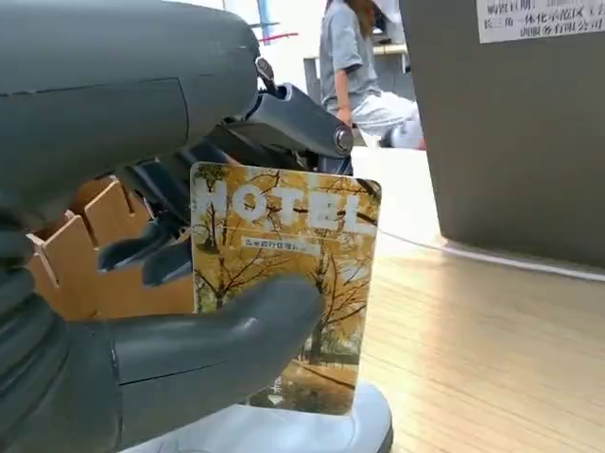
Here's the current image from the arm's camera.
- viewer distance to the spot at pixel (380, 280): 27.6 cm
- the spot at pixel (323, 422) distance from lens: 15.5 cm
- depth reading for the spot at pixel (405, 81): 218.3 cm
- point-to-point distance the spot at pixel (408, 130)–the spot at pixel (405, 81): 56.9 cm
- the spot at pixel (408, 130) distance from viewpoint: 176.0 cm
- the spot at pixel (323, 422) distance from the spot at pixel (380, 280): 13.5 cm
